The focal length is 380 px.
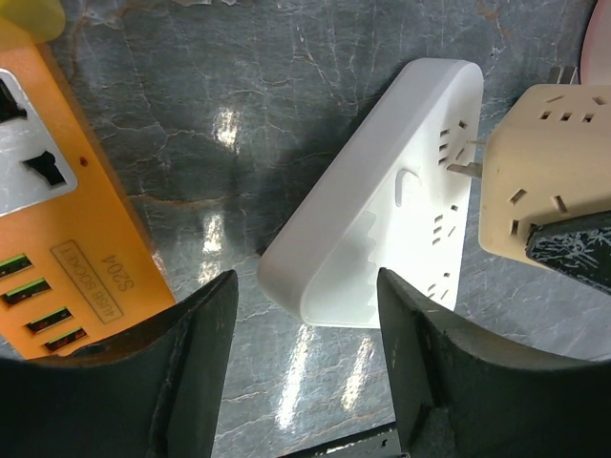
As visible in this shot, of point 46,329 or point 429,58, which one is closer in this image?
point 46,329

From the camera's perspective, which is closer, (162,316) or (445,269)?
(162,316)

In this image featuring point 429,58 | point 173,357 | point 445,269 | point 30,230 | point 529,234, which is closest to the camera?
point 173,357

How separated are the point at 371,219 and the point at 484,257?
0.171m

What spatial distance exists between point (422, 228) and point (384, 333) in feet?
0.197

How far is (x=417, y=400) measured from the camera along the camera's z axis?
0.093 m

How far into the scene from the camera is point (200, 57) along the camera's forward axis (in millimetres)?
137

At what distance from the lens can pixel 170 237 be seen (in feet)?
0.521

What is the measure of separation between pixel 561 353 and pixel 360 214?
0.440 meters

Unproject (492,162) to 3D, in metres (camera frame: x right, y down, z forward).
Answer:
(0.065, -0.024, 0.133)

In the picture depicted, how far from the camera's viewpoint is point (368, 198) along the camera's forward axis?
14.5cm

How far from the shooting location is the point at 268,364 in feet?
0.711

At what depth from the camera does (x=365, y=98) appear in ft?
0.581

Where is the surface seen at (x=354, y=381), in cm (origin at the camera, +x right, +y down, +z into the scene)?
(3.1, 10.7, 26.4)

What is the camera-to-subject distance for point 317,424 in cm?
26.3

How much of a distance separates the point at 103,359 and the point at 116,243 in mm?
64

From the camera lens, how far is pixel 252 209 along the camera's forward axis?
0.564ft
